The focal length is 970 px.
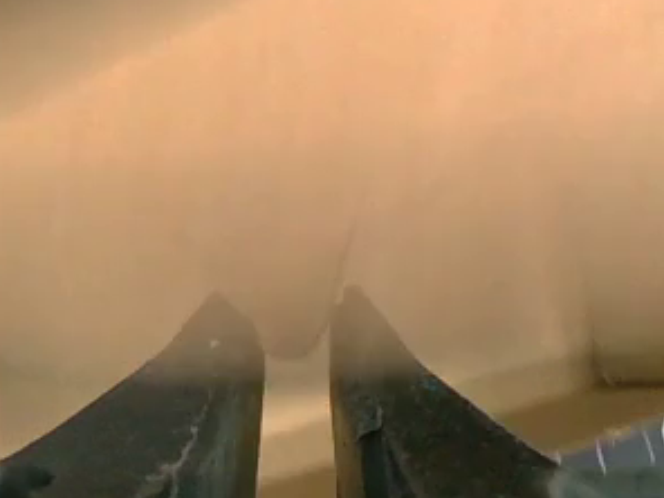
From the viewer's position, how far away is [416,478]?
0.077 metres

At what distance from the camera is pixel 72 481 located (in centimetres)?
7.6

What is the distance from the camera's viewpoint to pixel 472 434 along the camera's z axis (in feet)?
0.292

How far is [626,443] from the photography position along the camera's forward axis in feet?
1.308

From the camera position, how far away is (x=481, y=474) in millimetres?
79

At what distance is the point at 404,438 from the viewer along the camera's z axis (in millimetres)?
87
